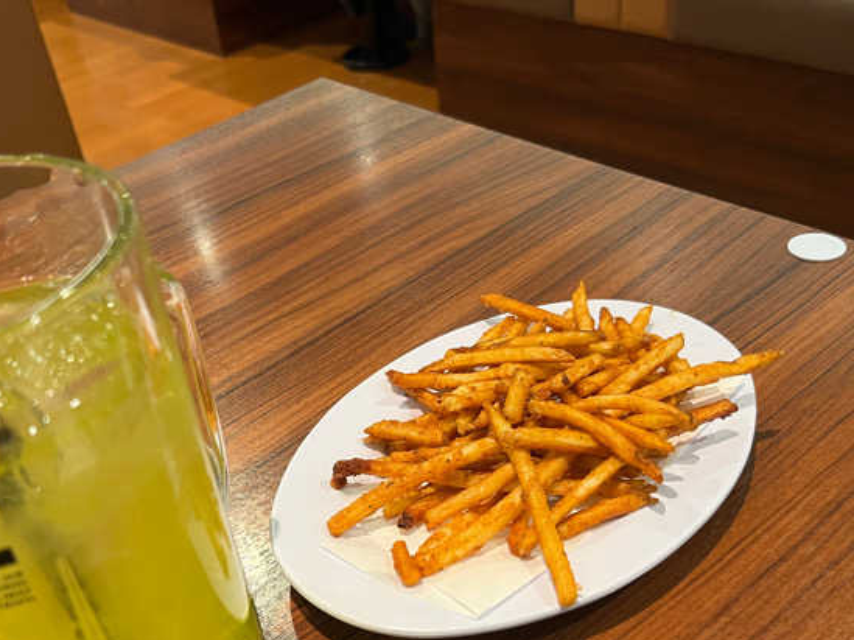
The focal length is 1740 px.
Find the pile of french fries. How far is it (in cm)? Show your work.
Location: (531, 435)
Opposite edges: (329, 528), (777, 351)
Apparent size = √((777 - 329)² + (528 - 351)²) = 482 px
Physical size ≈ 19.8 cm
Distance = focal length × physical size / apparent size = 1740 × 19.8 / 482 = 71.5 cm
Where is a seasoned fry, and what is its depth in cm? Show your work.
Location: (537, 513)
Opposite edges: (490, 407), (573, 601)
Apparent size = √((573 - 490)² + (601 - 407)²) = 211 px
Physical size ≈ 8.2 cm
Distance = focal length × physical size / apparent size = 1740 × 8.2 / 211 = 67.6 cm
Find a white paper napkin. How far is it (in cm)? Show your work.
Location: (447, 584)
Opposite edges: (325, 542), (529, 583)
Apparent size = √((529 - 325)² + (583 - 542)²) = 208 px
Physical size ≈ 8.2 cm
Distance = focal length × physical size / apparent size = 1740 × 8.2 / 208 = 68.6 cm
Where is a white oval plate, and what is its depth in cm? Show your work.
Location: (588, 552)
Opposite edges: (276, 547), (747, 449)
Apparent size = √((747 - 276)² + (547 - 449)²) = 481 px
Physical size ≈ 19.4 cm
Distance = focal length × physical size / apparent size = 1740 × 19.4 / 481 = 70.2 cm
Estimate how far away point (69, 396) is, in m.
0.53
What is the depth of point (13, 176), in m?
0.59
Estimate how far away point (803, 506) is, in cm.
71.9
